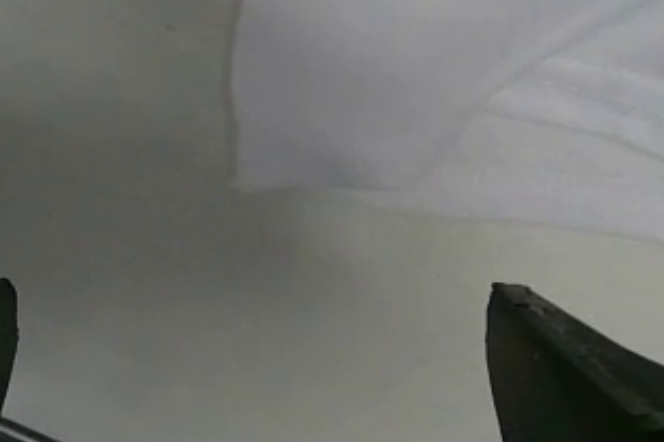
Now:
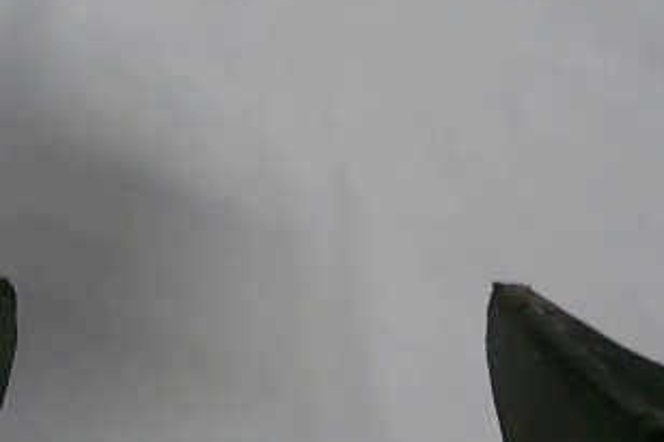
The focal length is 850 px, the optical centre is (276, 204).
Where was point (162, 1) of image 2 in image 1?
out of view
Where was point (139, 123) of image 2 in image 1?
out of view
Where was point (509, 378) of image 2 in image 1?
on the gripper
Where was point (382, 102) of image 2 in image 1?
out of view
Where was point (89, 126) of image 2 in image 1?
out of view
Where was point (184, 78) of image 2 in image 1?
out of view
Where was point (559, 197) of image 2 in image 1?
out of view
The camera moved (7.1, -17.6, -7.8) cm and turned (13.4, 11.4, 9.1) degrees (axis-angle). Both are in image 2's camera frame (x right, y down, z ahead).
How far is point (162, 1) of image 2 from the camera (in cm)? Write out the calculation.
Same point in image 1: out of view, so can't triangulate
Depth by eye ≈ 24.2 cm
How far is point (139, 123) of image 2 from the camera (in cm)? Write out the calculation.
Same point in image 1: out of view, so can't triangulate
Depth by eye ≈ 24.8 cm
